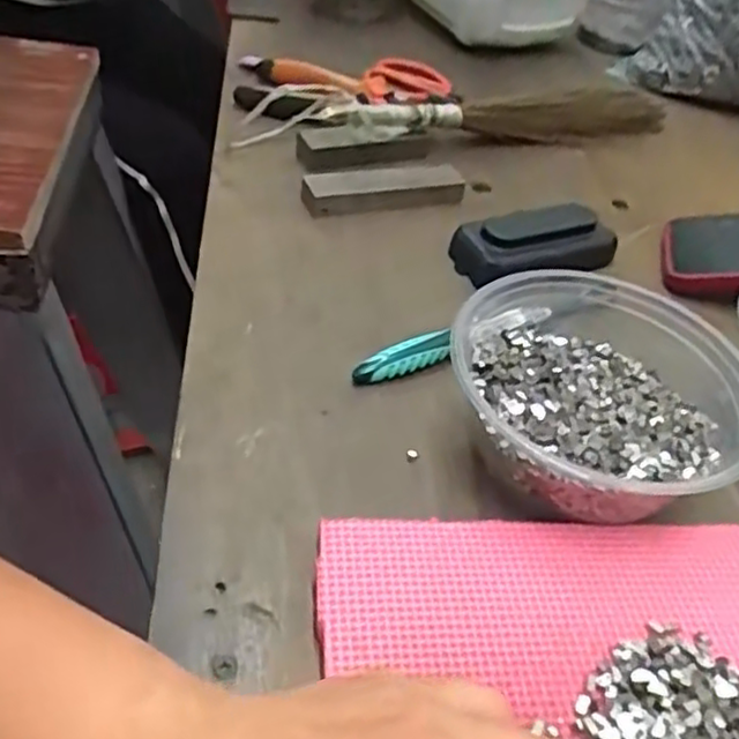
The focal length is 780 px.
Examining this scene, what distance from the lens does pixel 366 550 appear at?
11.92 inches

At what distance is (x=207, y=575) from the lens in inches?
11.82

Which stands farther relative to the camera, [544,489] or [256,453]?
[256,453]

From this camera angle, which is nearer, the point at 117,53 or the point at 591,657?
the point at 591,657

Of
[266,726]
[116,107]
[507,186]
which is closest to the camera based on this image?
[266,726]

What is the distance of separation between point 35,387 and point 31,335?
0.047 metres

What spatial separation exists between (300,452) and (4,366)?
1.042 ft

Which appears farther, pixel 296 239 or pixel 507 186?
pixel 507 186

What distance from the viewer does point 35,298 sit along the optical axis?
53.5 centimetres

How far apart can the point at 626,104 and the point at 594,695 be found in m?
0.514

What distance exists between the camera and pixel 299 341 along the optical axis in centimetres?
40.6

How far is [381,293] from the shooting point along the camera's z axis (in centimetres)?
45.1

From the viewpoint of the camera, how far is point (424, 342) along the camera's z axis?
0.395m

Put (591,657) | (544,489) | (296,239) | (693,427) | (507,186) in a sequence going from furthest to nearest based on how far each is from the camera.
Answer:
(507,186), (296,239), (693,427), (544,489), (591,657)

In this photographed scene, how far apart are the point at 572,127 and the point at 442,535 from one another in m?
0.432

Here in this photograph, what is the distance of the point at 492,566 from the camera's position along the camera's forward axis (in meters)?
0.305

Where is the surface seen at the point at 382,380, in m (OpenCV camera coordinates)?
(0.007, 0.006, 0.390)

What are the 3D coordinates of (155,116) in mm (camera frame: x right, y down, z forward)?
(-244, -288, 882)

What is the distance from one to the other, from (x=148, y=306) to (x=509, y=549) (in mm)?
704

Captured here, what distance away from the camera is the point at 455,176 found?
528 mm

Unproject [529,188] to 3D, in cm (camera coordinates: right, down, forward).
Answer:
(11.7, -13.2, 56.6)

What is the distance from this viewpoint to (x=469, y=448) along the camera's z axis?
36.6cm

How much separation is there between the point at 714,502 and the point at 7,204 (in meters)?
0.461
